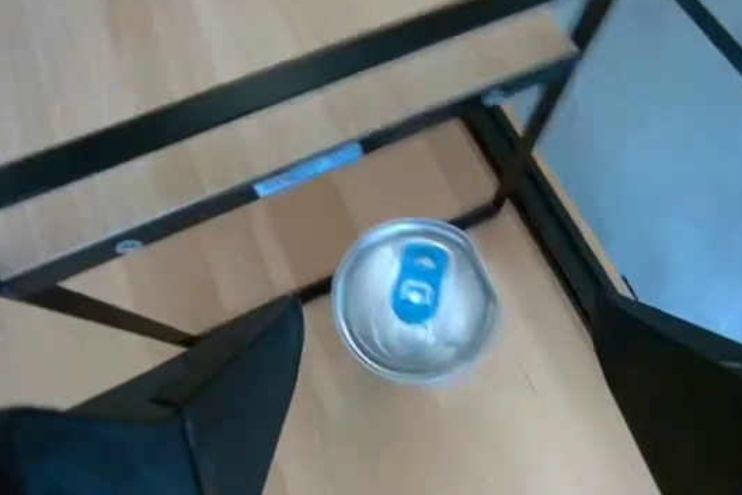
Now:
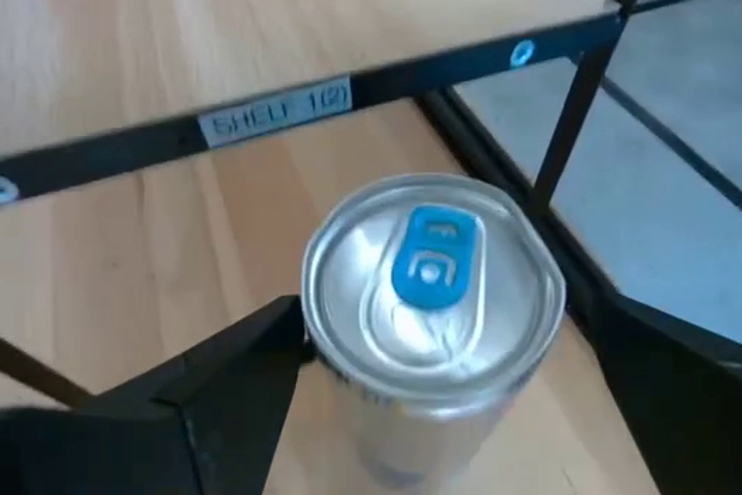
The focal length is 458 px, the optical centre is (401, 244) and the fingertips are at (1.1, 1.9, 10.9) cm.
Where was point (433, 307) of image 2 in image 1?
[418, 321]
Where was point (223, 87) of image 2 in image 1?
[268, 159]
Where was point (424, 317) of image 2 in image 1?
[412, 328]
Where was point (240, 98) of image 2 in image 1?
[279, 168]
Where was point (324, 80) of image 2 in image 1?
[340, 145]
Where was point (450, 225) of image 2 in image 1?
[429, 257]
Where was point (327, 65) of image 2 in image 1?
[342, 133]
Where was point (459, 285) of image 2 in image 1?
[435, 303]
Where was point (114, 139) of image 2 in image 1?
[200, 206]
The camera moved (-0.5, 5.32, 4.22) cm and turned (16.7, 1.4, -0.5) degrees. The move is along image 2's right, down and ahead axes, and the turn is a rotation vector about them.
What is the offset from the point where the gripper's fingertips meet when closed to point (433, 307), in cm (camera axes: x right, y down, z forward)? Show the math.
Same point in image 1: (418, 321)
Lens distortion: small
With the camera's turn undone = (418, 321) rotated by (-16.7, -1.4, 0.5) degrees = (406, 470)
Shift in y = 470 − 307 = 163 px
Pixels from centre = 470 − 244 = 226 px
Depth = (focal length × move down − pixels from centre × move ahead) ÷ shift = (458 × 5.32 − 226 × 4.22) ÷ 163 = (2436.56 − 953.72) ÷ 163 = 1482.84 ÷ 163 = 9.1 cm
Right of the camera = (x − centre x) × depth ÷ focal length = (433 − 401) × 9.1 ÷ 458 = 0.6 cm
Down from the camera = (y − centre y) × depth ÷ focal length = (307 − 244) × 9.1 ÷ 458 = 1.3 cm
Offset = (right, down, depth) − fingertips = (0.6, 1.3, 9.1) − (1.1, 1.9, 10.9) = (-0.5, -0.6, -1.8) cm
Between the fingers? maybe
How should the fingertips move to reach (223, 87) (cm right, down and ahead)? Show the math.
Same point in image 1: (268, 159)
Lens distortion: small
With the camera's turn undone = (268, 159) rotated by (-16.7, -1.4, 0.5) degrees = (257, 292)
Shift in y = 292 − 87 = 205 px
Pixels from centre = 292 − 244 = 48 px
Depth = (focal length × move down − pixels from centre × move ahead) ÷ shift = (458 × 5.32 − 48 × 4.22) ÷ 205 = (2436.56 − 202.56) ÷ 205 = 2234 ÷ 205 = 10.9 cm
Right of the camera = (x − centre x) × depth ÷ focal length = (223 − 401) × 10.9 ÷ 458 = -4.2 cm
Down from the camera = (y − centre y) × depth ÷ focal length = (87 − 244) × 10.9 ÷ 458 = -3.7 cm
Offset = (right, down, depth) − fingertips = (-4.2, -3.7, 10.9) − (1.1, 1.9, 10.9) = (-5.3, -5.6, 0.0) cm
Between the fingers? no
